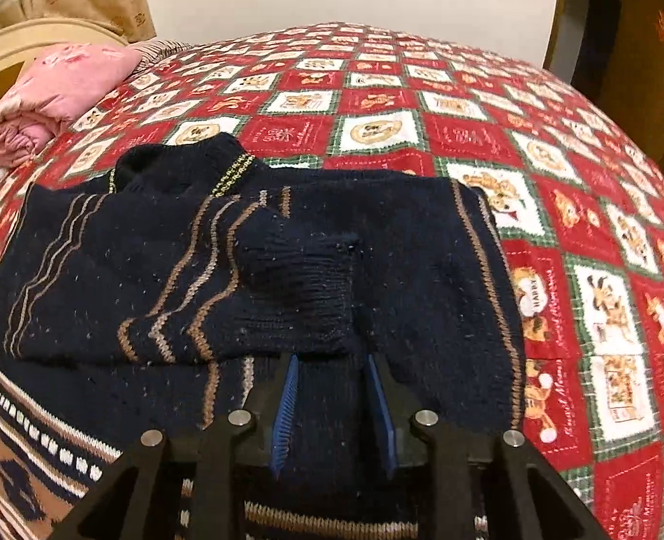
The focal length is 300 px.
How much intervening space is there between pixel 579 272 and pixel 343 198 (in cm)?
17.9

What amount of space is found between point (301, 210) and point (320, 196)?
0.014 meters

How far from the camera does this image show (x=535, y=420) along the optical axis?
0.354 feet

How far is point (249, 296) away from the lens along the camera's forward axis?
13.9cm

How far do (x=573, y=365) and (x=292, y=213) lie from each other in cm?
19.5

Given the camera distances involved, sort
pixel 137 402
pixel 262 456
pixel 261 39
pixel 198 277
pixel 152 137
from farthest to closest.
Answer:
pixel 261 39 → pixel 152 137 → pixel 198 277 → pixel 137 402 → pixel 262 456

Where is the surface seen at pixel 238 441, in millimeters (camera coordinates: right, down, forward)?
(-25, 45, 66)

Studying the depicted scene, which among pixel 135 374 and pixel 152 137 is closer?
pixel 135 374

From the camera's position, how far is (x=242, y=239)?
0.155 metres

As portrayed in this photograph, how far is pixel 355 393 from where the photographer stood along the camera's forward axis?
0.113 meters

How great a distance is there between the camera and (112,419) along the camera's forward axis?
107 millimetres

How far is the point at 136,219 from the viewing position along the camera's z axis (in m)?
0.172

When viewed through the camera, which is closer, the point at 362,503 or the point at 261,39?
the point at 362,503

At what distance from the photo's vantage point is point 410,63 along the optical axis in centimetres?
46.0

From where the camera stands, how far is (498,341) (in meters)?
0.114

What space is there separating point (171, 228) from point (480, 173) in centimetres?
23.8

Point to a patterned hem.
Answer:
[18, 467]

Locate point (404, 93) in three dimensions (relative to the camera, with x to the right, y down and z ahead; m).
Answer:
(0.095, -0.232, 0.329)
